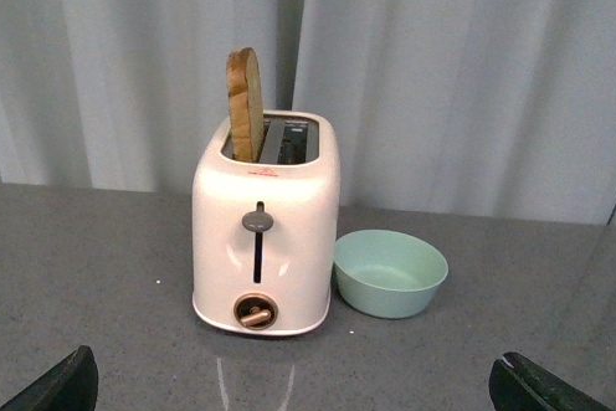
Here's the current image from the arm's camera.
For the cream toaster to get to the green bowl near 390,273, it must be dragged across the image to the right.
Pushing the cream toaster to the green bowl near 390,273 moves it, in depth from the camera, farther
